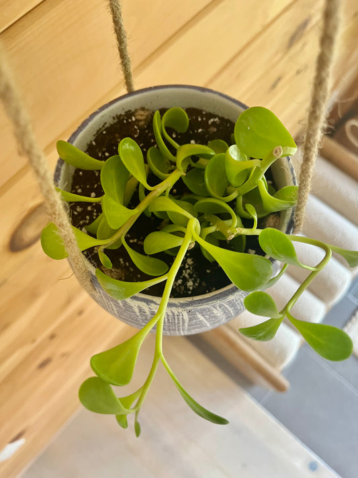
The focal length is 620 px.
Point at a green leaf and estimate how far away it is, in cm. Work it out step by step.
Pixel: (240, 266)
Edge pixels: (193, 235), (266, 281)
Size in the image = √((266 - 193)² + (281 - 235)²) = 86 px
True size ≈ 5.1 cm
Depth = focal length · true size / size in the image = 620 · 5.1 / 86 = 36.8 cm
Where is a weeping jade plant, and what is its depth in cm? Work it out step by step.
Pixel: (189, 228)
Edge pixels: (124, 427), (248, 109)
Size in the image = √((248 - 124)² + (427 - 109)²) = 341 px
True size ≈ 21.7 cm
Depth = focal length · true size / size in the image = 620 · 21.7 / 341 = 39.5 cm
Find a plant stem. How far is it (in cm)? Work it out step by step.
Pixel: (162, 312)
Edge pixels: (136, 413), (190, 220)
Size in the image = √((190 - 136)² + (413 - 220)²) = 200 px
True size ≈ 12.1 cm
Depth = focal length · true size / size in the image = 620 · 12.1 / 200 = 37.5 cm
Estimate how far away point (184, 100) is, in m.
0.463
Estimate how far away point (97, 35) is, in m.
0.534
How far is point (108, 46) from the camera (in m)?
0.554
